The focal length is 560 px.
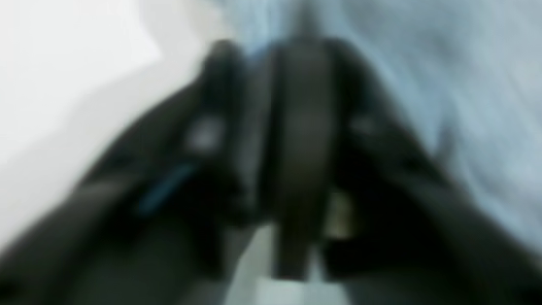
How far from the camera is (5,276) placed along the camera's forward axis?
6.3 cm

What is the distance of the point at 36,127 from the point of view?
11.6cm

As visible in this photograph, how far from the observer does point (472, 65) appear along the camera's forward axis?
15.5 cm

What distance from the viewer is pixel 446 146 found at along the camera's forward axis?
156 mm

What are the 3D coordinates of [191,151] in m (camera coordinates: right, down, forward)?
(-0.012, 0.000, 0.088)

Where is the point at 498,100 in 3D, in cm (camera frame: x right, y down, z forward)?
(6.5, -1.5, 15.8)

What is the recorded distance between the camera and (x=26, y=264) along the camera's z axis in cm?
6.4

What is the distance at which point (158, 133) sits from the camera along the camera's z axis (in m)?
0.091

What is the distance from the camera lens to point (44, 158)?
118 mm

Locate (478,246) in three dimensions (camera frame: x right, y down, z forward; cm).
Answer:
(2.5, 1.1, 6.8)

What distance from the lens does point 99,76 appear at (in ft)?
0.393

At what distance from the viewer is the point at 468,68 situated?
0.509 ft
